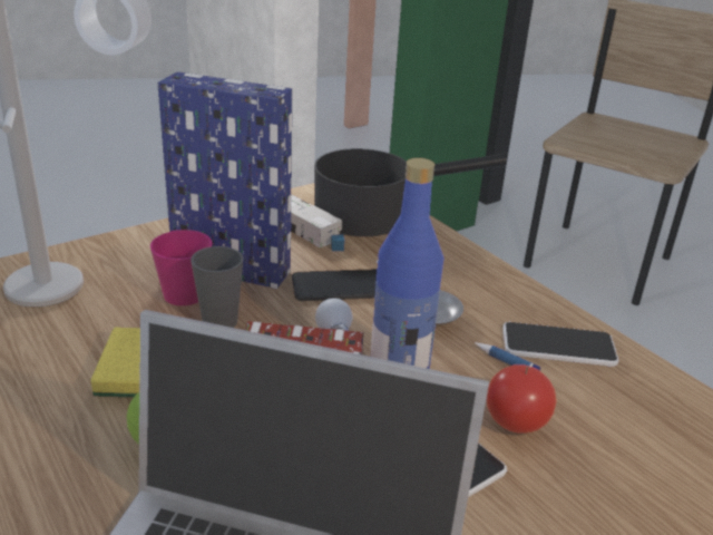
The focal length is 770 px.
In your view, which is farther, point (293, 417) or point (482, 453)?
point (482, 453)

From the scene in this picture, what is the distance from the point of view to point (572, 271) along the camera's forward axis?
2688mm

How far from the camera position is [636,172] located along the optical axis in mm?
2332

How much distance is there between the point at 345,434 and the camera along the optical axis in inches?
27.85

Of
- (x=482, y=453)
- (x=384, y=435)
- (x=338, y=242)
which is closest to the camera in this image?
(x=384, y=435)

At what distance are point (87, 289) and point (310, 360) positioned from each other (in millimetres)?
568

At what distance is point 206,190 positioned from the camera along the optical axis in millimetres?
1111

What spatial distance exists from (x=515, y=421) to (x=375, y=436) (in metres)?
0.24

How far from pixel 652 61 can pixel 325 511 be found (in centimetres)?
227.7

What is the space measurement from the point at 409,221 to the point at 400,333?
0.455 ft

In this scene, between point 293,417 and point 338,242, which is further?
point 338,242

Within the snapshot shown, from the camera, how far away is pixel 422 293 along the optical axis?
2.876ft

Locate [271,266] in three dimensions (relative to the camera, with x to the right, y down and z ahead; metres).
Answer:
(-0.127, -0.001, 1.143)

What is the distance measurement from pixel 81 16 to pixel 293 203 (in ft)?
1.49

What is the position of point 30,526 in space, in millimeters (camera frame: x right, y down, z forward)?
(-324, 258, 758)

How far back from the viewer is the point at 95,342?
102.1 centimetres

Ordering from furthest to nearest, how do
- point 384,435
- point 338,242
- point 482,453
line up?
point 338,242 > point 482,453 > point 384,435

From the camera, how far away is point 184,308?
1103mm

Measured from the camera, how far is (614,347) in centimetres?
106.4

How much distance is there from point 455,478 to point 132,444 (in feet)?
1.26

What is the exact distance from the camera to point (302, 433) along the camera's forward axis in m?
0.72

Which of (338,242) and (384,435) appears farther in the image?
(338,242)

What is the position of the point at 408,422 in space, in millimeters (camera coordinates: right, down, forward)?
(46, 139, 688)
